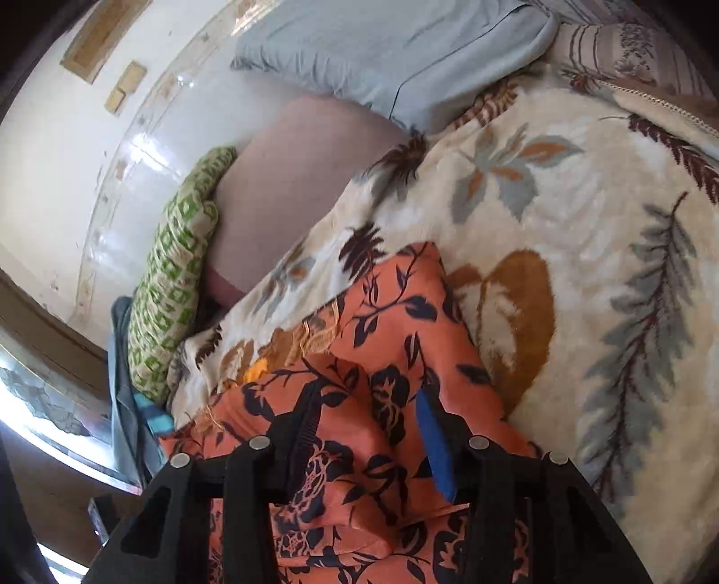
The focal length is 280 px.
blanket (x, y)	[584, 215]
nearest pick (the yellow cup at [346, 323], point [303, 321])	can't see any yellow cup
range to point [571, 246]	144 millimetres
